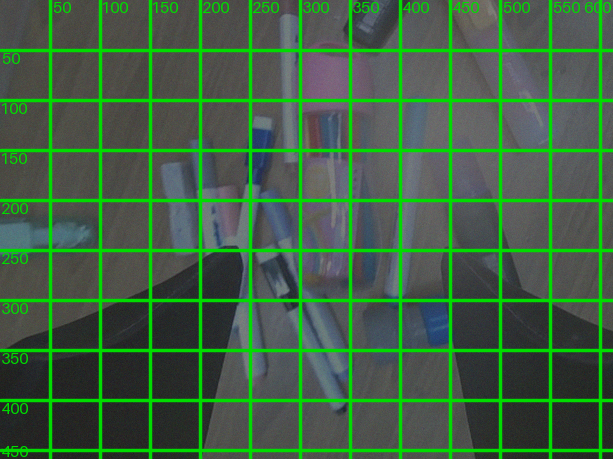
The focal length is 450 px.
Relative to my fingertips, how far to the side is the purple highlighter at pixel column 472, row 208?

right by 7 centimeters

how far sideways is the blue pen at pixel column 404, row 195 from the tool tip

right by 3 centimeters

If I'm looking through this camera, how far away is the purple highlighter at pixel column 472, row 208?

25 centimeters

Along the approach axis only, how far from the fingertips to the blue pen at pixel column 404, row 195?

9 centimeters

